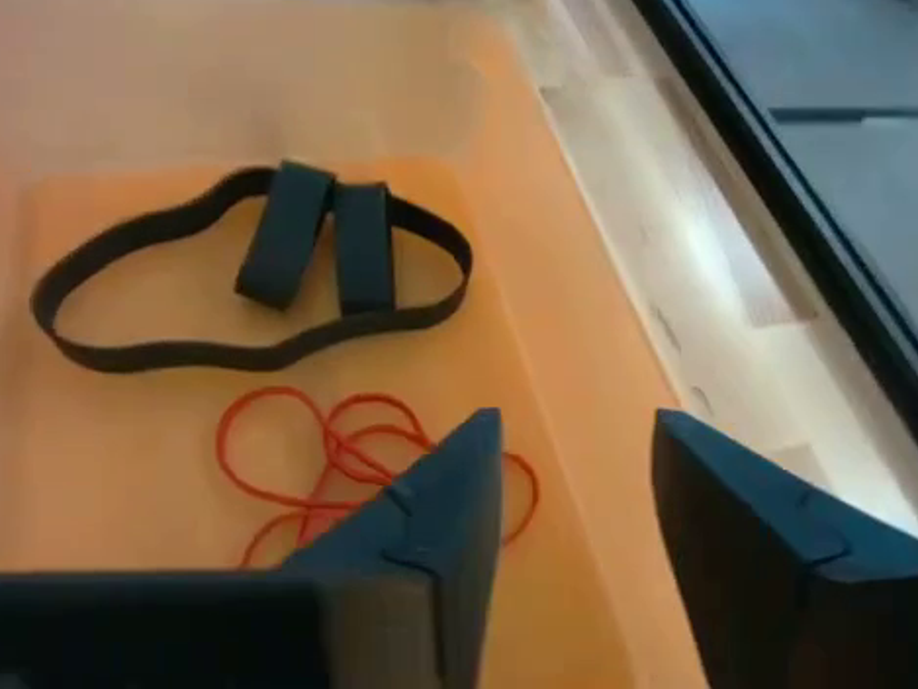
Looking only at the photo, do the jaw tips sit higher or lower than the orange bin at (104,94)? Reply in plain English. In the photo, the jaw tips appear lower than the orange bin at (104,94).
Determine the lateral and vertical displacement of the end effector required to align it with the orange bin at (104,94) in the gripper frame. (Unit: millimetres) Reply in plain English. The in-plane displacement from the gripper axis to the orange bin at (104,94) amounts to 160mm to the left and 56mm up.
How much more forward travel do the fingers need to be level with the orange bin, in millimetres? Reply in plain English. The along-axis distance from the fingertips to the orange bin works out to 141mm.
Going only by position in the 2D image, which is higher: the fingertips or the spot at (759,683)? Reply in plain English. The fingertips are higher in the 2D image.
